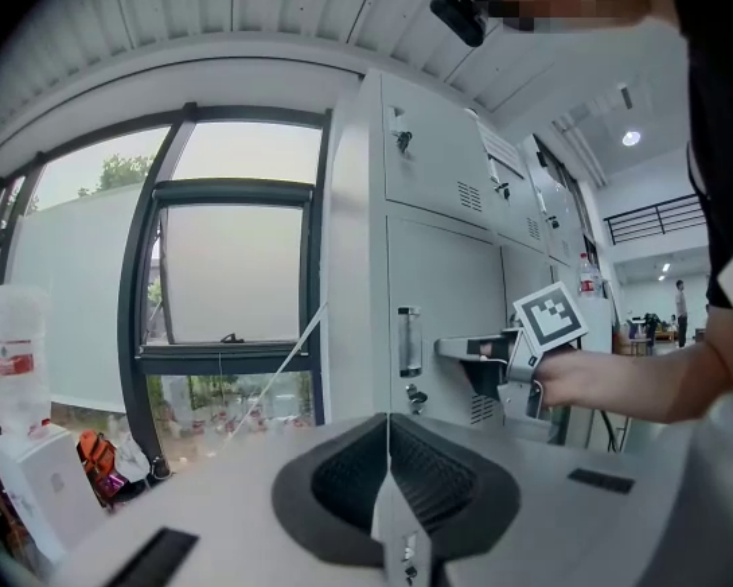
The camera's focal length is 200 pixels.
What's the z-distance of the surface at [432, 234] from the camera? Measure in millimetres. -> Roughly 347 millimetres.
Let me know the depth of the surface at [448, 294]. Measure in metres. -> Roughly 0.338 metres.
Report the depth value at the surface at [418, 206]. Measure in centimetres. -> Roughly 34.8 centimetres.
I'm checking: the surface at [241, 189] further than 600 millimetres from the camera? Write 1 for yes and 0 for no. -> 1
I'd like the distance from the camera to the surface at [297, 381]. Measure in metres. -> Roughly 0.996 metres.
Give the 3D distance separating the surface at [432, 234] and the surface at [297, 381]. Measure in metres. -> Roughly 0.989 metres.
